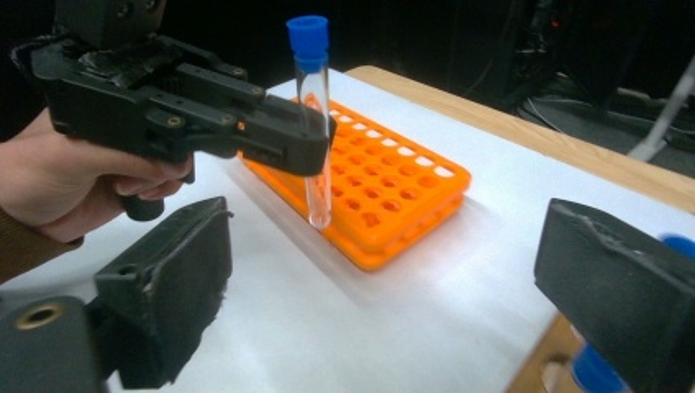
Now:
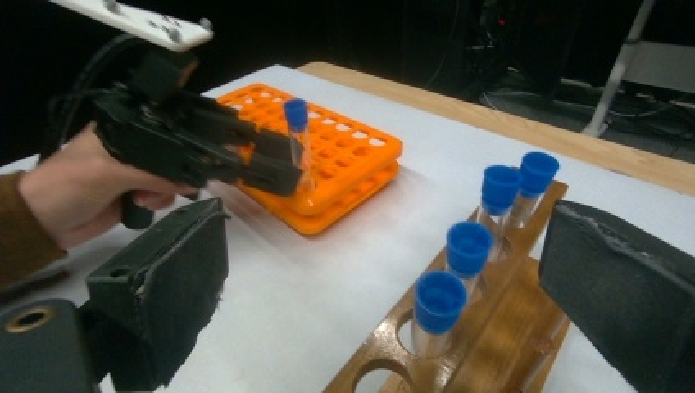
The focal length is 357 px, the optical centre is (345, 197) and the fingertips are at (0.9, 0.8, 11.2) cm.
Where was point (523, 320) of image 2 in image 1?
out of view
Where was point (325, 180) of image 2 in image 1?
[390, 214]
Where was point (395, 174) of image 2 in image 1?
[459, 206]
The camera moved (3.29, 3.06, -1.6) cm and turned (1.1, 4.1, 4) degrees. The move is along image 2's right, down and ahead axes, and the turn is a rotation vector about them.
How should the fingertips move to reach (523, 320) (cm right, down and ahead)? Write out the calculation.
Same point in image 1: out of view, so can't triangulate
Depth by eye ≈ 22.1 cm
Right of the camera = (x - centre x) * depth / focal length = (523 - 345) * 22.1 / 357 = 11.0 cm
Down from the camera = (y - centre y) * depth / focal length = (320 - 197) * 22.1 / 357 = 7.6 cm
Offset = (right, down, depth) - fingertips = (11.0, 7.6, 22.1) - (0.9, 0.8, 11.2) = (10.1, 6.8, 10.9) cm
Between the fingers? no
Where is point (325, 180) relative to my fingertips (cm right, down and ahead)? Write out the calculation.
Same point in image 1: (390, 214)
Lens distortion: small
With the camera's turn undone = (390, 214) rotated by (-1.1, -4.1, -4) degrees = (366, 218)
Shift in x = 366 - 325 = 41 px
Pixels from centre = 366 - 345 = 21 px
Depth = (focal length * move right - pixels from centre * move ahead) / shift = (357 * 3.29 - 21 * (-1.6)) / 41 = (1174.53 - (-33.6)) / 41 = 1208.13 / 41 = 29.5 cm
Right of the camera = (x - centre x) * depth / focal length = (325 - 345) * 29.5 / 357 = -1.7 cm
Down from the camera = (y - centre y) * depth / focal length = (180 - 197) * 29.5 / 357 = -1.4 cm
Offset = (right, down, depth) - fingertips = (-1.7, -1.4, 29.5) - (0.9, 0.8, 11.2) = (-2.6, -2.2, 18.3) cm
Between the fingers? no
